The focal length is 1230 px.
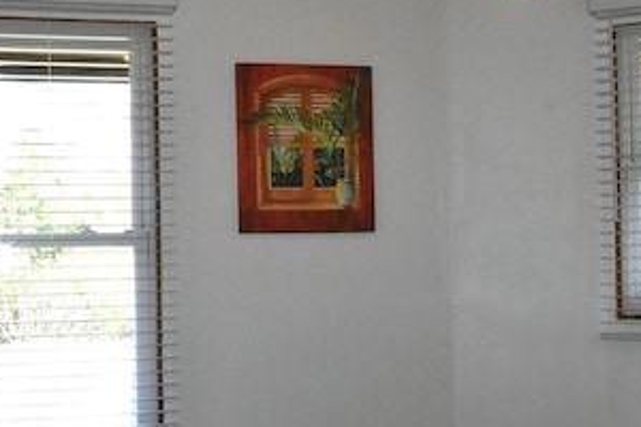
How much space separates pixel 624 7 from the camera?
13.0 ft

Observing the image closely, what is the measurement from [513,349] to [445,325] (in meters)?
0.24

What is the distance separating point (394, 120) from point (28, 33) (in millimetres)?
1210

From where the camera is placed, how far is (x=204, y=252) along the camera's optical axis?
12.6 feet

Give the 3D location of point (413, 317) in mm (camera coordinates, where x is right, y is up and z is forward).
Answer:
(306, -342, 4055)

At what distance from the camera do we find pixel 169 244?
12.5ft

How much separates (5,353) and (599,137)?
200cm

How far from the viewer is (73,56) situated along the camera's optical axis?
3.79 meters

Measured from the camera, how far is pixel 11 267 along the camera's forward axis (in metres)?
3.70

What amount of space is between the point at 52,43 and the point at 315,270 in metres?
1.09

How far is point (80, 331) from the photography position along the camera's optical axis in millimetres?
3746

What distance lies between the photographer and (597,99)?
402cm

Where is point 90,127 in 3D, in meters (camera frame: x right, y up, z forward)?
(-0.71, 0.27, 3.78)

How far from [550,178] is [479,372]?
682 mm

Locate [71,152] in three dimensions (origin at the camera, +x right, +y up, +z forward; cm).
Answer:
(-77, 19, 376)

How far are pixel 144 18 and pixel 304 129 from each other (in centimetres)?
62

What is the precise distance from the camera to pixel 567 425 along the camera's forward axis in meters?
4.00

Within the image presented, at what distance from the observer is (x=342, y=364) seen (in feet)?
13.0
